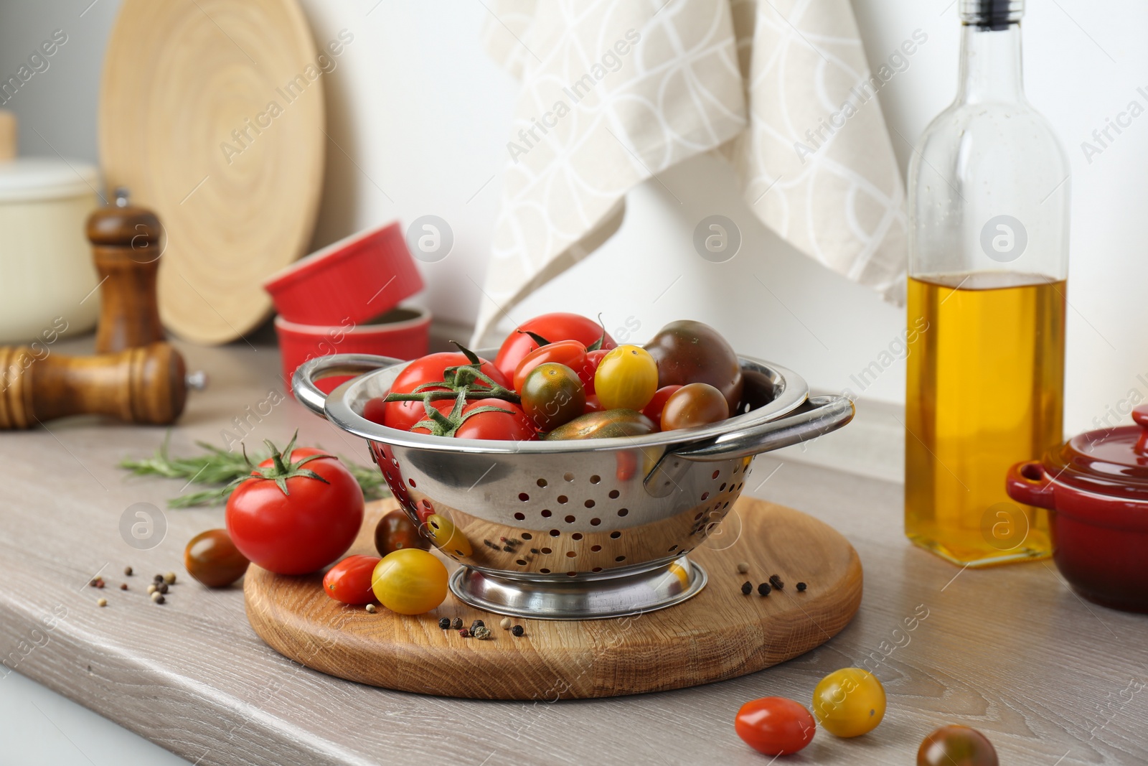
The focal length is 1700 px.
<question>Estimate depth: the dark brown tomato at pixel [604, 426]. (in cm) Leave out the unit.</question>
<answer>76.4</answer>
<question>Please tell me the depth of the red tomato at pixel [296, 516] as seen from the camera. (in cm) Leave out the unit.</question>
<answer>84.4</answer>
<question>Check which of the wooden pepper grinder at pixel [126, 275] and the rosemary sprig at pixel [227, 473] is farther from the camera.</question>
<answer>wooden pepper grinder</answer>
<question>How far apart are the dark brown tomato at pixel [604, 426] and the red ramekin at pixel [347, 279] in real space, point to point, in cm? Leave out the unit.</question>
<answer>48.9</answer>
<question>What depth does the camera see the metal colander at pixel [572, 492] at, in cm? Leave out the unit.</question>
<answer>76.6</answer>
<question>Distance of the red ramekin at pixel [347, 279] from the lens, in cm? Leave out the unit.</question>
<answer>121.1</answer>
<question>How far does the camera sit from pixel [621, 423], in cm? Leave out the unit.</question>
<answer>76.5</answer>
